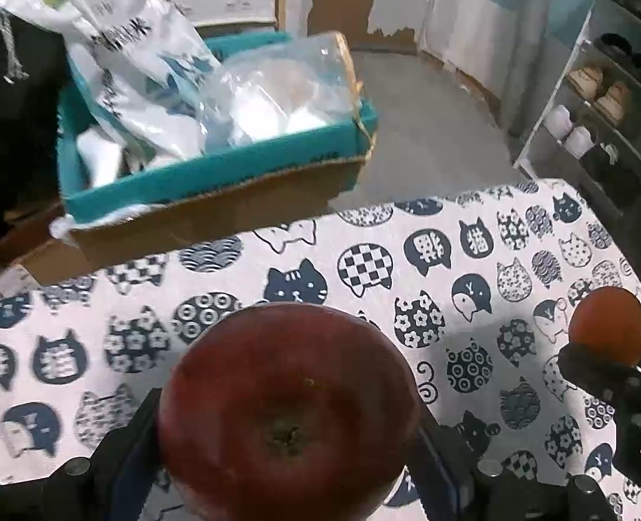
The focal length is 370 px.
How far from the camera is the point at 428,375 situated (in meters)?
0.222

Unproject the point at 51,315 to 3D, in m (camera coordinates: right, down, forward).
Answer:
(-0.164, 0.030, 0.176)

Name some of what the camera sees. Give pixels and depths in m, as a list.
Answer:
- cat-print cloth table [402,277]: 0.248 m

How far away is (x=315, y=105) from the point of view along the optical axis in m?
0.394

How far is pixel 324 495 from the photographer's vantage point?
0.066 m

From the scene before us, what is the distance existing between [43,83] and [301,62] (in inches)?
12.45

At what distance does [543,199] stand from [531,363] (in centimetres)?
17.7

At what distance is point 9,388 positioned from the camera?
14.6 cm

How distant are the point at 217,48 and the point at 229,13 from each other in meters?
0.078

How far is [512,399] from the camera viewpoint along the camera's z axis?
0.726 ft

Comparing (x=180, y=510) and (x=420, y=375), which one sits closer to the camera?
(x=180, y=510)

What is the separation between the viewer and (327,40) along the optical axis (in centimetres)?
32.2

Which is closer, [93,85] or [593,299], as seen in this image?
[593,299]

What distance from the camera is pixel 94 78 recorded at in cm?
28.9

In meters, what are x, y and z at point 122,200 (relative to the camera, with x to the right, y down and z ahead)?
(-0.183, -0.060, 0.300)

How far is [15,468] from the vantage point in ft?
0.382

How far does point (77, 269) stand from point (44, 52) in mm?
358

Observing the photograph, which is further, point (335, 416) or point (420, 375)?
point (420, 375)
